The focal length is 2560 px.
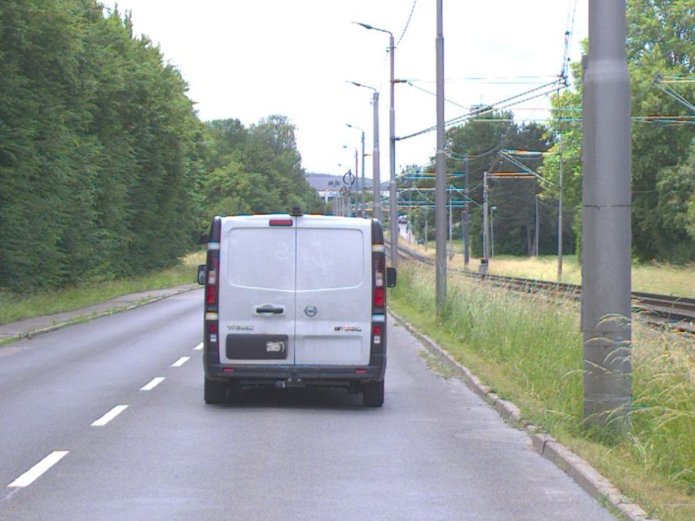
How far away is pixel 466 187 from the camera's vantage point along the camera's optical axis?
5245 cm

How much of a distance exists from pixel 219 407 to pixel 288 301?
60.1 inches

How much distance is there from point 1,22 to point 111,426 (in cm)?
4206

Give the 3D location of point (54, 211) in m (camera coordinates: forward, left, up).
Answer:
(77.14, 8.83, 1.46)

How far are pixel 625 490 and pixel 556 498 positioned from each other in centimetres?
47

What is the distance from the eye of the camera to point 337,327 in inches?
977

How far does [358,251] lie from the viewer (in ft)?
81.6

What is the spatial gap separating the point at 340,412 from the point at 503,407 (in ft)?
6.14

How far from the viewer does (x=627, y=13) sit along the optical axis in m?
21.7

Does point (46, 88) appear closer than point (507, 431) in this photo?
No

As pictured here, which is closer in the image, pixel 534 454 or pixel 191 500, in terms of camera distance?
pixel 191 500

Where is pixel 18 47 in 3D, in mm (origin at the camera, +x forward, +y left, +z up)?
(66697, 8557, 5499)

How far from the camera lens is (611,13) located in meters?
21.7

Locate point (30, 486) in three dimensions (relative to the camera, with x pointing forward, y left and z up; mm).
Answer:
(16993, 2107, -1489)

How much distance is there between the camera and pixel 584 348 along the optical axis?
1071 inches

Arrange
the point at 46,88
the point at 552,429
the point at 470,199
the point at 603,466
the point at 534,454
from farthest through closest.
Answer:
the point at 46,88 > the point at 470,199 > the point at 552,429 > the point at 534,454 > the point at 603,466

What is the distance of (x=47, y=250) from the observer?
72286 mm

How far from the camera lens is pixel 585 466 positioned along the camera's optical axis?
18653 mm

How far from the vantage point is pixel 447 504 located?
16083 mm

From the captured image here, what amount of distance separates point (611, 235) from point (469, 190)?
30647 millimetres

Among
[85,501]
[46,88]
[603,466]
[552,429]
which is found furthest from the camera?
[46,88]

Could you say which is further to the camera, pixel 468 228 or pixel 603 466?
pixel 468 228

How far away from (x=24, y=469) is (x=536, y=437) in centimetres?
553
